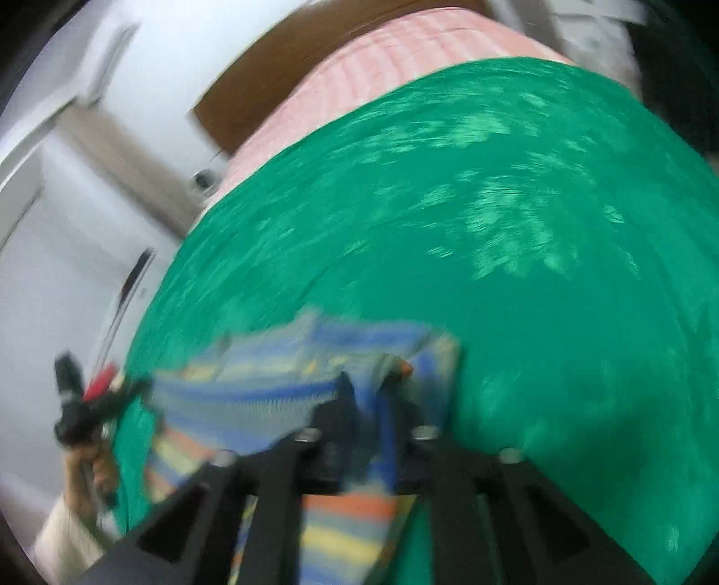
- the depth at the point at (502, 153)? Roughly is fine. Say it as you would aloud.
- twenty-three centimetres
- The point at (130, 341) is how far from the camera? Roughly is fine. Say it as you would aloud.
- one hundred seventy-one centimetres
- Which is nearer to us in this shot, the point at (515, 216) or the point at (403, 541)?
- the point at (403, 541)
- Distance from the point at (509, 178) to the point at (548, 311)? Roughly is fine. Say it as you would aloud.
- fourteen centimetres
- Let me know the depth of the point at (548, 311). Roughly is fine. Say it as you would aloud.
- fourteen centimetres
